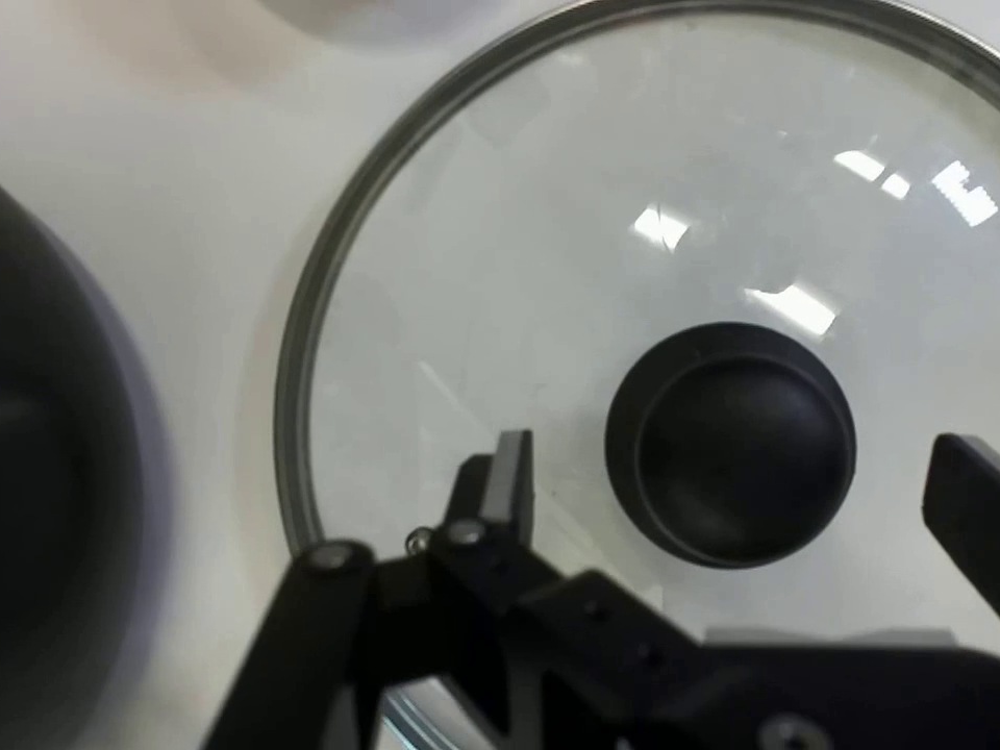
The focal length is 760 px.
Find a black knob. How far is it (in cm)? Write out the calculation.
Position in the image: (730, 420)
Edges: (605, 445), (855, 445)
Size in pixels = 855 - 605 = 250 px
Physical size: about 6.1 cm
Depth = focal length * physical size / size in pixels = 760 * 6.1 / 250 = 18.5 cm
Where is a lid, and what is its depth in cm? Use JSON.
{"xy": [785, 170], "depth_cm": 22.2}
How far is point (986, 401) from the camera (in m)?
0.221
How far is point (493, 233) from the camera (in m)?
0.229
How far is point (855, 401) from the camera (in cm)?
22.3
